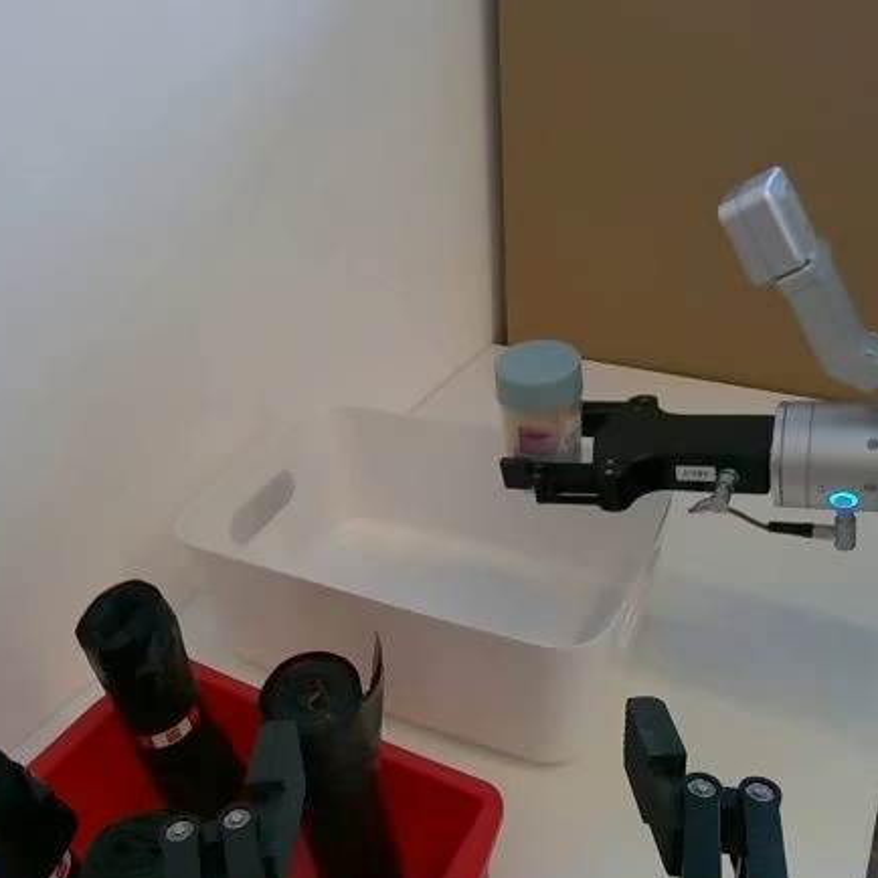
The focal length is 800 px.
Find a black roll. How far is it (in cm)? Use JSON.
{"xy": [128, 632], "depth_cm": 37.8}
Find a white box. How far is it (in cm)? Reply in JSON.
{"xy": [361, 524], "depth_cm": 68.9}
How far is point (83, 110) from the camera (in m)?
0.471
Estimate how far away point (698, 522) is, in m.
0.674
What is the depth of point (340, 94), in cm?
66.1
